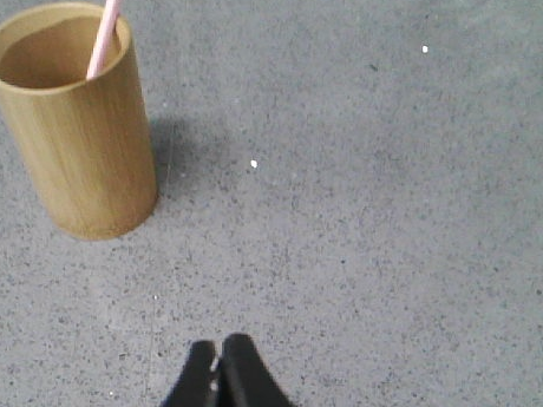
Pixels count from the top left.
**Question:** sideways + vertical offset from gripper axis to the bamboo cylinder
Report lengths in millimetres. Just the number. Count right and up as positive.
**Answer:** -79, 8

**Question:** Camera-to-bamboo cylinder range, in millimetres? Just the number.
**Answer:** 311

